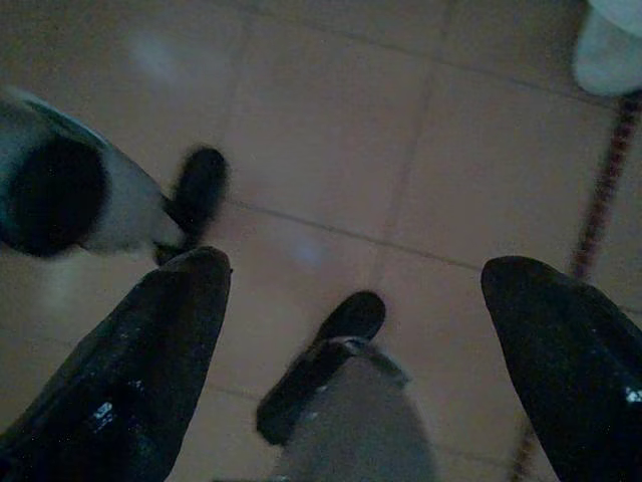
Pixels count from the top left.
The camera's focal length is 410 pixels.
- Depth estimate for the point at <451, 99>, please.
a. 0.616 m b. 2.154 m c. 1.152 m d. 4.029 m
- a
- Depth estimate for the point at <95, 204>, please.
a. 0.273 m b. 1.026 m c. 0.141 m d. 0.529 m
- a
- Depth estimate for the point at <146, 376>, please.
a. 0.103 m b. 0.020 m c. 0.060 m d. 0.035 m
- c
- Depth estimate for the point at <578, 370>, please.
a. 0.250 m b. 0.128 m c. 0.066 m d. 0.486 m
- c
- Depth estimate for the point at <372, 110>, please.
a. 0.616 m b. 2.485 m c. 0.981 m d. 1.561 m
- a
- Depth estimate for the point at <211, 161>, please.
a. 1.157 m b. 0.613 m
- b
